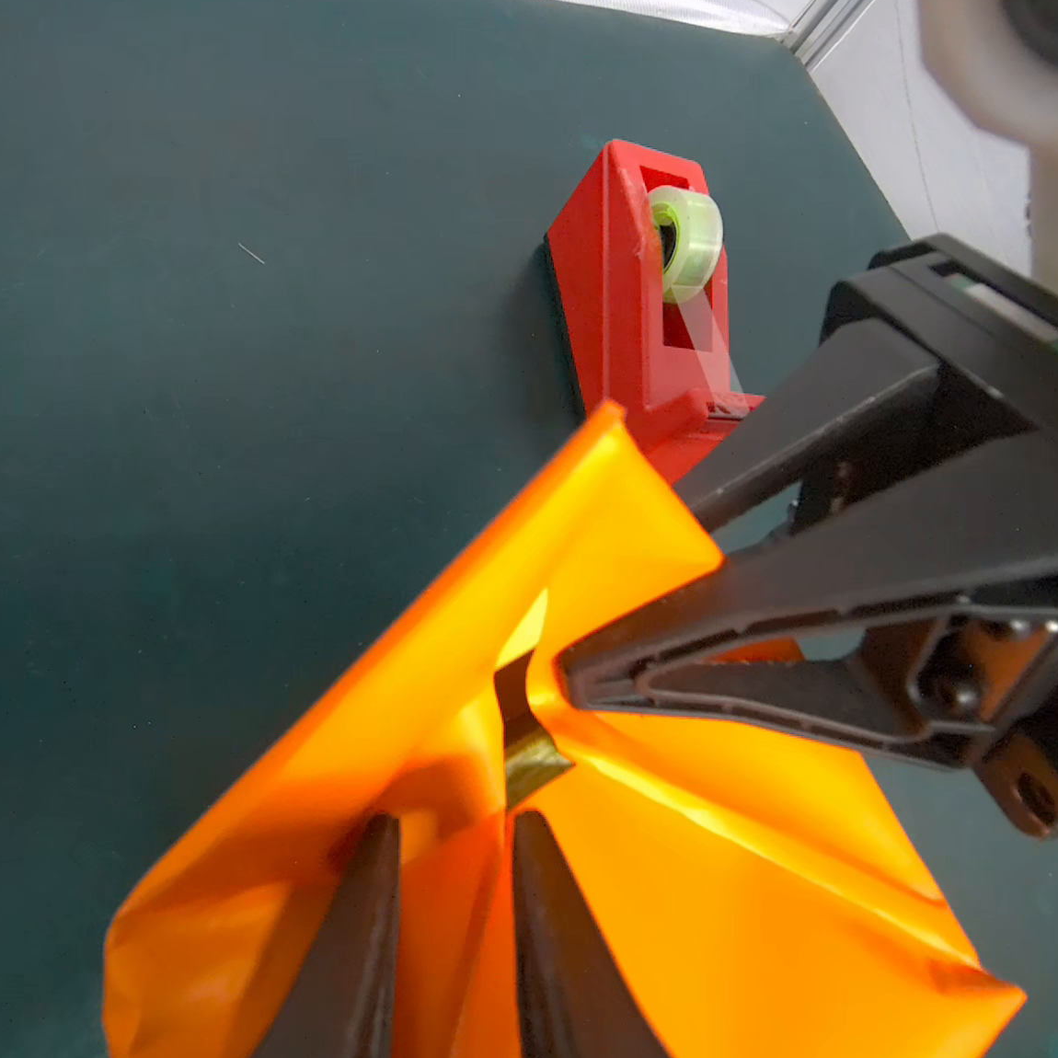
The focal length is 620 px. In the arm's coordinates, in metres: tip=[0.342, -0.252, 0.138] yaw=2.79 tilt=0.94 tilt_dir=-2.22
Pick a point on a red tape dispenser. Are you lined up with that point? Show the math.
Red tape dispenser: pixel (629, 297)
Going straight down, the gripper lands at: (440, 863)
Error right in the image ≈ 0.123 m
Error up in the image ≈ 0.207 m
Image right, in the arm's axes = (cos(yaw), sin(yaw)) = (cos(2.79), sin(2.79)) = (-0.939, 0.344)
Image up, in the arm's axes = (-sin(yaw), cos(yaw)) = (-0.344, -0.939)
Move = error right × image right + error up × image up = 0.123 × (-0.939, 0.344) + 0.207 × (-0.344, -0.939) = (-0.187, -0.152) m
New position = tip + move = (0.342, -0.252) + (-0.187, -0.152) = (0.155, -0.404) m
Length of the move = √((-0.187)² + (-0.152)²) = 0.241 m
Lined up (within 0.02 m)? 0.241 ≥ 0.02, so no
